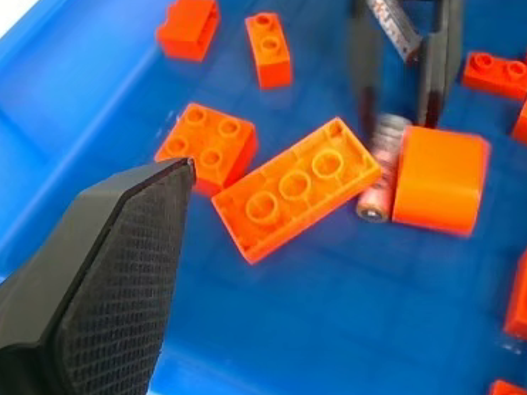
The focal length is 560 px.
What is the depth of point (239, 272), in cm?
21.5
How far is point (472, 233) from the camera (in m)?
0.224
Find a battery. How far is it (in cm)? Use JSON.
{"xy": [374, 203], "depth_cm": 21.6}
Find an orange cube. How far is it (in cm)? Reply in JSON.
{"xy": [441, 164], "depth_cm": 20.6}
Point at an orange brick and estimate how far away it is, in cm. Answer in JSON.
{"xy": [327, 168], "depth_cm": 22.0}
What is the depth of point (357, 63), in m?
0.235
